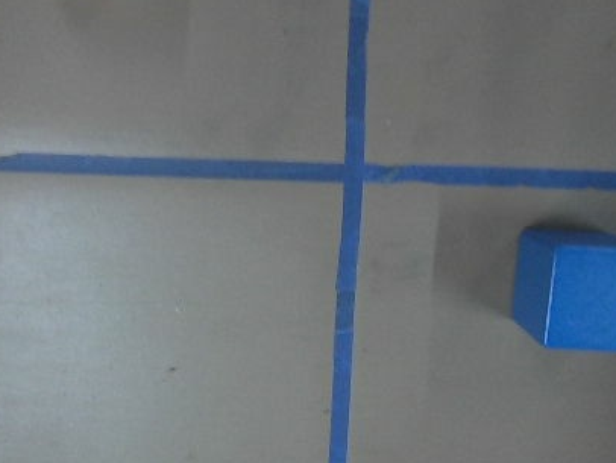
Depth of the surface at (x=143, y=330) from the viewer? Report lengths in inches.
15 inches.
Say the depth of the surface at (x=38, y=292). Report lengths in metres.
I'd say 0.37 metres.
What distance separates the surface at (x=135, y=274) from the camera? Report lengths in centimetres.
The depth is 38 centimetres.
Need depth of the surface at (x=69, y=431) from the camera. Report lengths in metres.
The camera is 0.39 metres from the surface at (x=69, y=431).
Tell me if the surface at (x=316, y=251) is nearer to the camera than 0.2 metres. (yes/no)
no
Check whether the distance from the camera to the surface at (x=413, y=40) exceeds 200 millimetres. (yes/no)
yes
